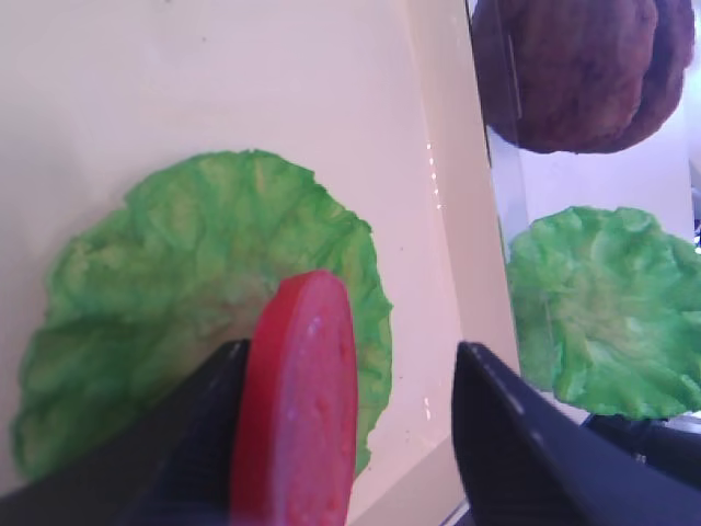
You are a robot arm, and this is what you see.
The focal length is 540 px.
> How big is the sideways gap from the hand to the tomato slice at (x=300, y=404), and which way? In mm, please.
left by 11 mm
> What distance is the tomato slice at (x=300, y=404) from the camera at?
1: 106 mm
2: 70 mm
1: 106 mm
